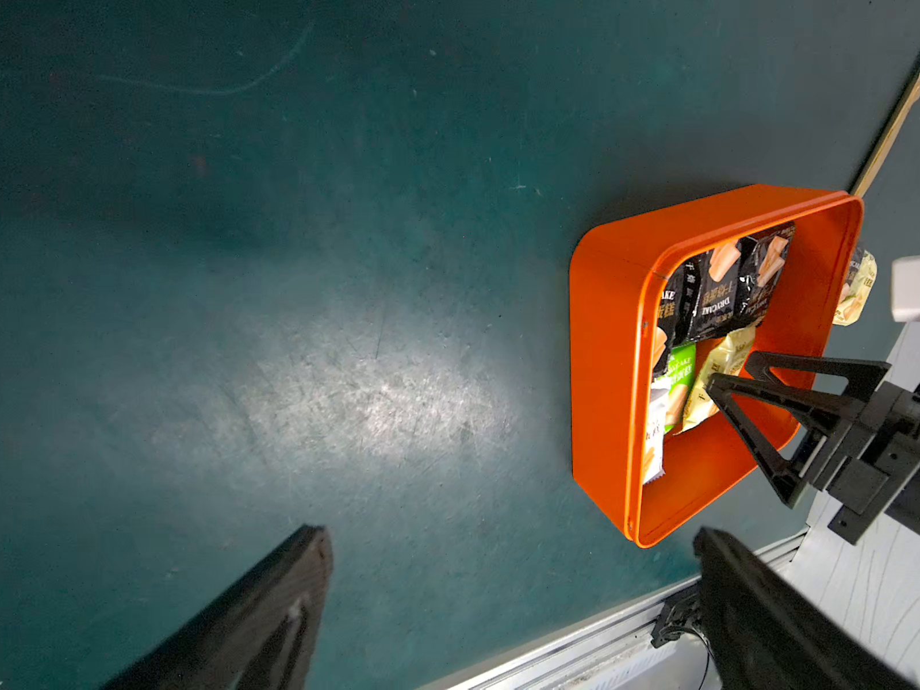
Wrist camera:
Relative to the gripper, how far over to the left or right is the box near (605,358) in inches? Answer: Right: 1.8 inches.
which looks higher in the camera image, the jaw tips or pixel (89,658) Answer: The jaw tips.
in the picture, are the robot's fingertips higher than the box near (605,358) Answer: No.
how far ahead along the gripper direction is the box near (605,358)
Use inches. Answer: 4.3 inches.
